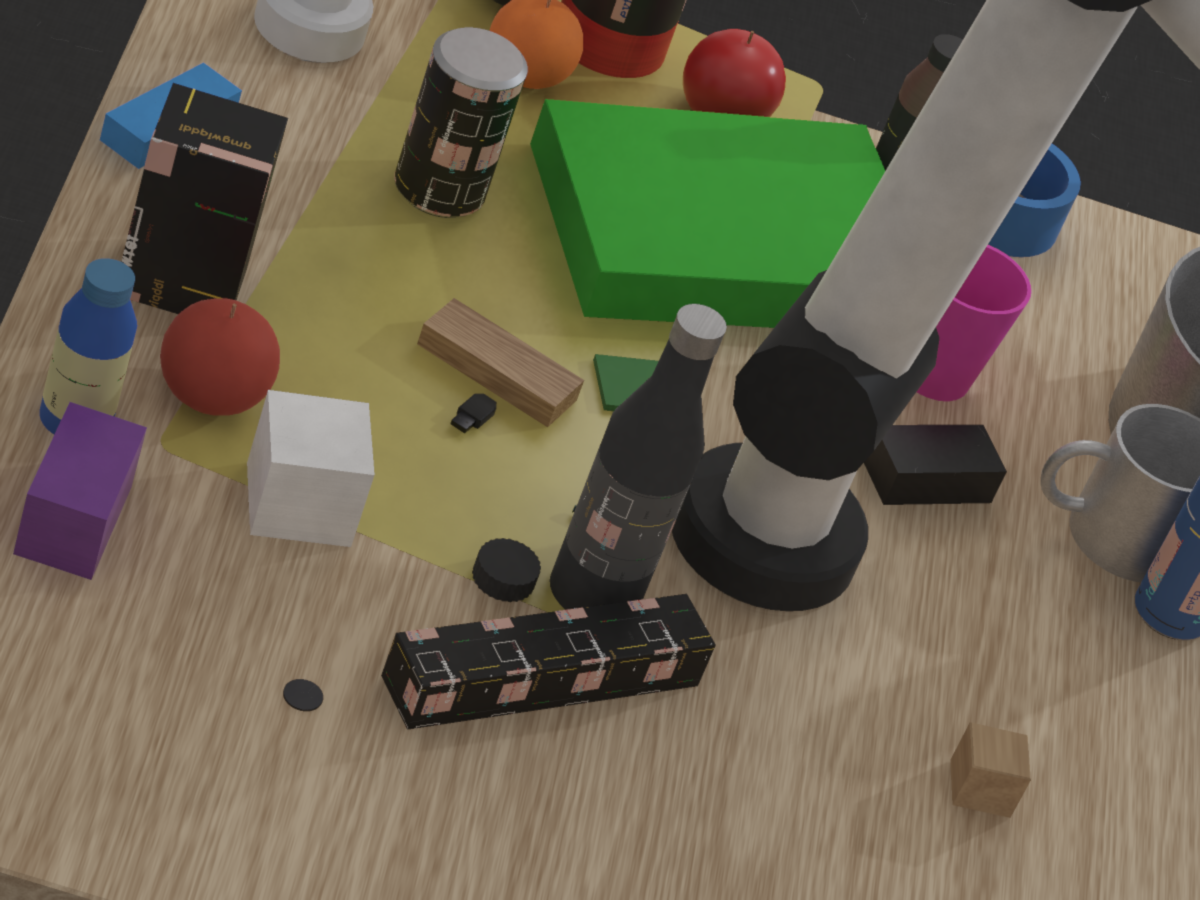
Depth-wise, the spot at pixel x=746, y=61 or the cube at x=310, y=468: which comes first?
Should be the cube at x=310, y=468.

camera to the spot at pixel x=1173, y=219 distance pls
Looks like 4.05m.

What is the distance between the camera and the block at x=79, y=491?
2.05m.

